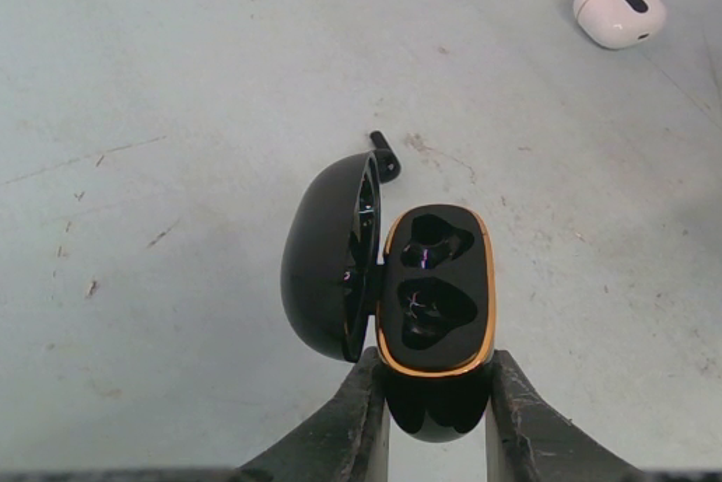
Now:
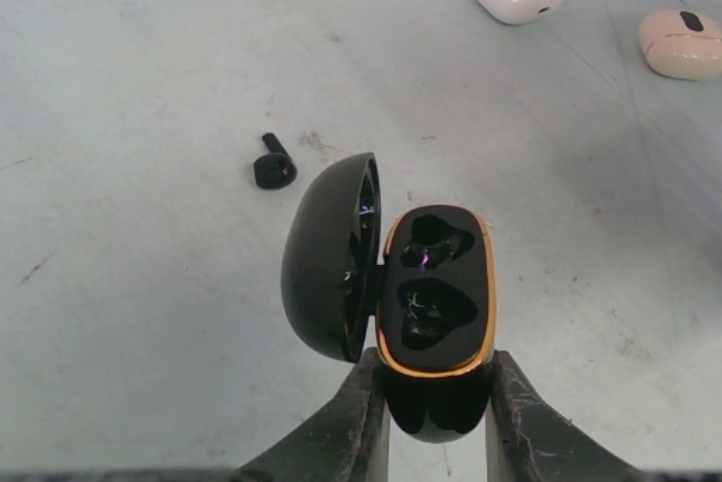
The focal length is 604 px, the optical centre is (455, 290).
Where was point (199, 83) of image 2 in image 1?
[316, 82]
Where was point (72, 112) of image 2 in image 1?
[203, 99]
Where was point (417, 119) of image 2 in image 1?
[515, 130]
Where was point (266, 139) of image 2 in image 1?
[373, 136]
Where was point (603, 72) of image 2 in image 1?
[698, 99]
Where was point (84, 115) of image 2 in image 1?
[213, 103]
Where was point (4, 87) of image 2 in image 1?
[147, 73]
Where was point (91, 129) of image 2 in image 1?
[218, 116]
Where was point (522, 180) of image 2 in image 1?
[612, 195]
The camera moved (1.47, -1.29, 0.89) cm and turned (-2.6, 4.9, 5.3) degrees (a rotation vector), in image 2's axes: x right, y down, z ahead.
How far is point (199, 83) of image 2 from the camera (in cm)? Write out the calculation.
In image 1: (316, 82)
Lens distortion: small
Corrected for the turn = (316, 82) rotated by (2.6, -4.9, -5.3) degrees = (237, 62)
Disparity in x = 237 - 199 = 38 px
Pixels from centre = 237 - 455 = -218 px
Depth = (focal length * move right - pixels from centre * move ahead) / disparity = (604 * 1.47 - (-218) * 0.89) / 38 = (887.88 - (-194.02)) / 38 = 1081.9 / 38 = 28.5 cm
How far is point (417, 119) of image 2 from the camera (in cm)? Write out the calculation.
In image 1: (515, 130)
Lens distortion: small
Corrected for the turn = (515, 130) rotated by (2.6, -4.9, -5.3) degrees = (447, 98)
Disparity in x = 447 - 417 = 30 px
Pixels from centre = 447 - 455 = -8 px
Depth = (focal length * move right - pixels from centre * move ahead) / disparity = (604 * 1.47 - (-8) * 0.89) / 30 = (887.88 - (-7.12)) / 30 = 895 / 30 = 29.8 cm
